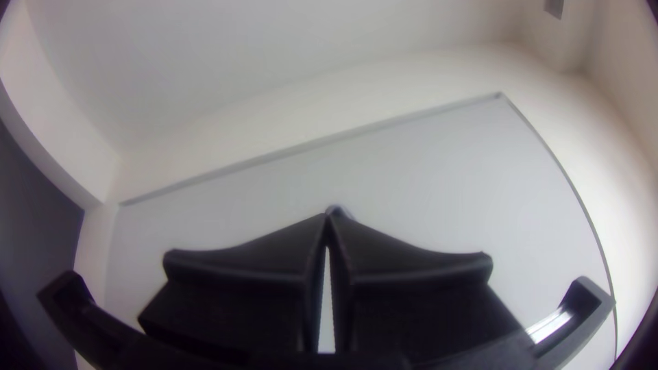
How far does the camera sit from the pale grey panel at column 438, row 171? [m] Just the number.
0.625
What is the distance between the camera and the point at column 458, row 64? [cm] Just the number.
88.8
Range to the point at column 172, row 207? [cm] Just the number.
73.3
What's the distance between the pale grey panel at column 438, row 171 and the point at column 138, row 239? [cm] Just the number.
111.8
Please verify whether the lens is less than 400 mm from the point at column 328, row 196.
No
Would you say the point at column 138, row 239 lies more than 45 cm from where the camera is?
Yes
